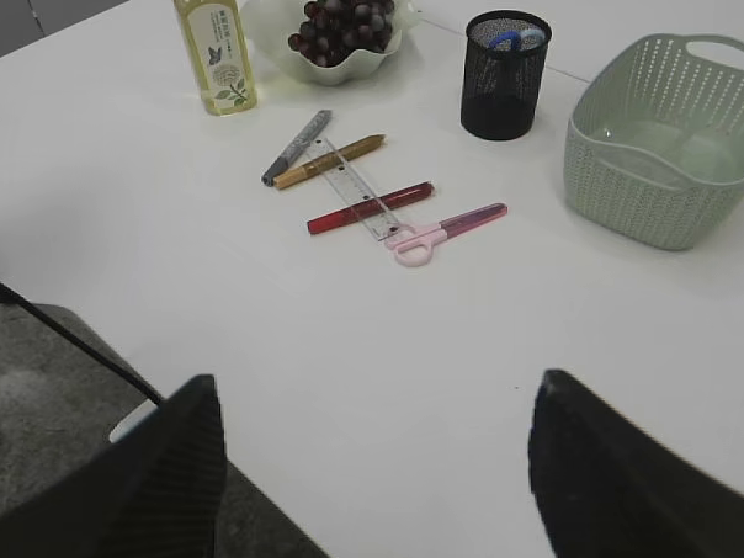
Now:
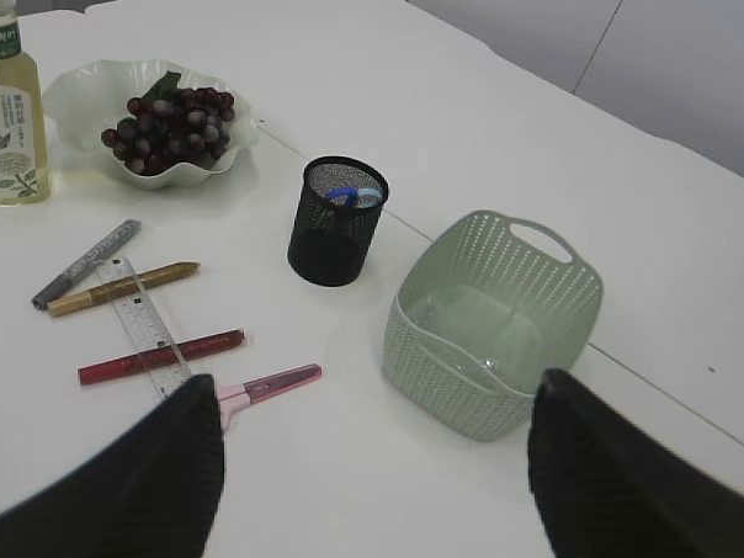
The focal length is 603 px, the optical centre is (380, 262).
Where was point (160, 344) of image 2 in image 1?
[366, 197]
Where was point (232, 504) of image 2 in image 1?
[445, 310]
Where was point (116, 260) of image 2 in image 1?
[318, 141]
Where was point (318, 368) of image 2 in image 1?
[503, 206]
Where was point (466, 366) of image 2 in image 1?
[649, 170]
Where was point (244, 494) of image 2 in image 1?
[454, 303]
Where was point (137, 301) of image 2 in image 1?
[341, 168]
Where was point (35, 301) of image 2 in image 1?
[264, 178]
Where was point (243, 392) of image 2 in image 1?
[440, 228]
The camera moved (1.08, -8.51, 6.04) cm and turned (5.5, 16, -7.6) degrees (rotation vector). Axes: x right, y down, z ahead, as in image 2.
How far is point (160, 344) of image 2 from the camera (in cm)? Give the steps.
Same point in image 1: (366, 197)
Lens distortion: small
Without the rotation = (366, 197) rotated by (-5.5, -16, 7.6) degrees = (198, 241)
Parallax in y = 241 - 344 = -103 px
Pixels from centre = 241 - 262 = -21 px
Depth = (focal length × move down - pixels from centre × move ahead) / parallax = (603 × (-8.51) - (-21) × 6.04) / (-103) = (-5131.53 - (-126.84)) / (-103) = -5004.69 / (-103) = 48.6 cm
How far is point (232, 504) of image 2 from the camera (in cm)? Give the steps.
Same point in image 1: (445, 310)
Lens distortion: small
Without the rotation = (445, 310) rotated by (-5.5, -16, 7.6) degrees = (264, 367)
Parallax in y = 367 - 504 = -137 px
Pixels from centre = 367 - 262 = 105 px
Depth = (focal length × move down - pixels from centre × move ahead) / parallax = (603 × (-8.51) - 105 × 6.04) / (-137) = (-5131.53 - 634.2) / (-137) = -5765.73 / (-137) = 42.1 cm
